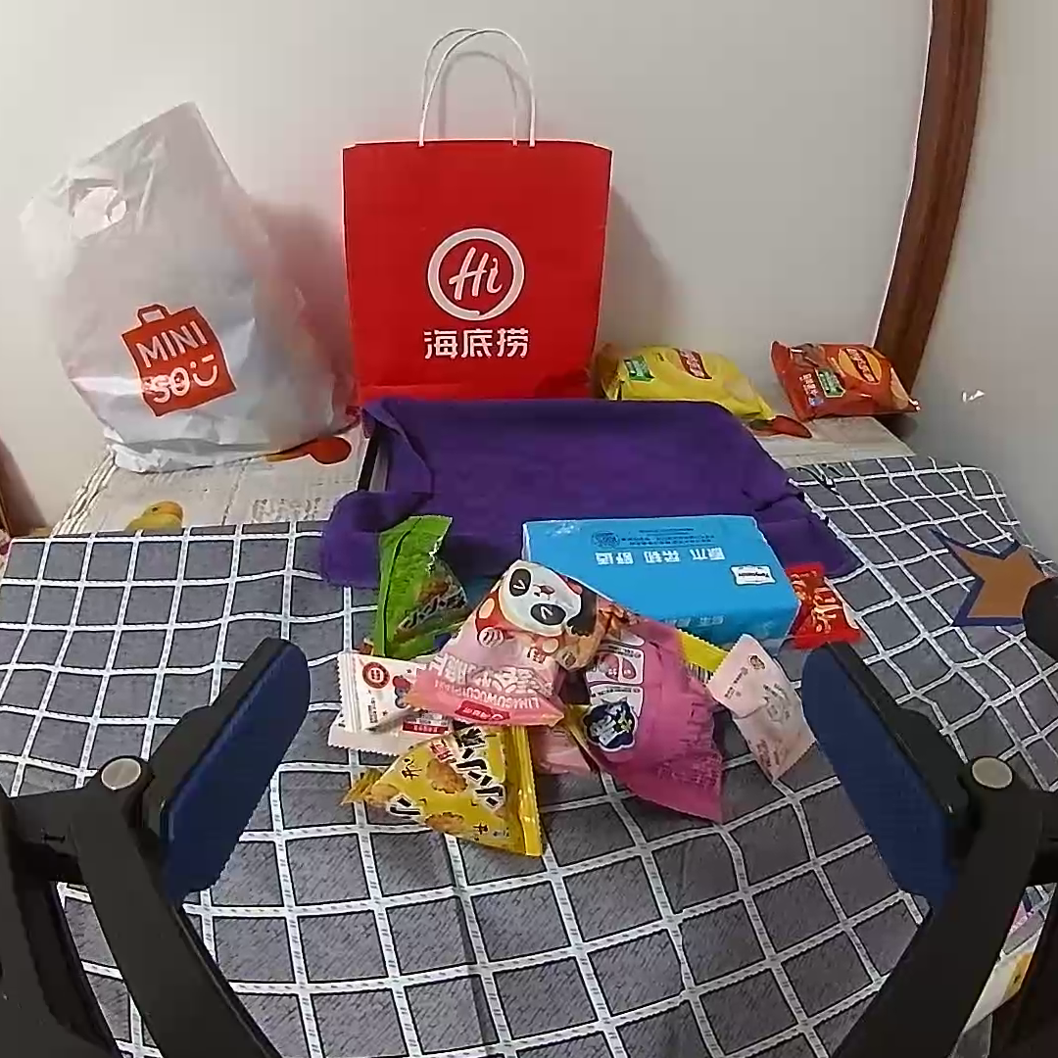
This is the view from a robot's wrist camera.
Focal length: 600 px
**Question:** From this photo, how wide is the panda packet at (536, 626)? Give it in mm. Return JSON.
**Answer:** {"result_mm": 51}

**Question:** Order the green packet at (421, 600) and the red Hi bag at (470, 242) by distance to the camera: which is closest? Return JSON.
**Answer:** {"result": "green packet"}

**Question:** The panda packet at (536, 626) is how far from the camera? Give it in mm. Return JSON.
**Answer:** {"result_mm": 252}

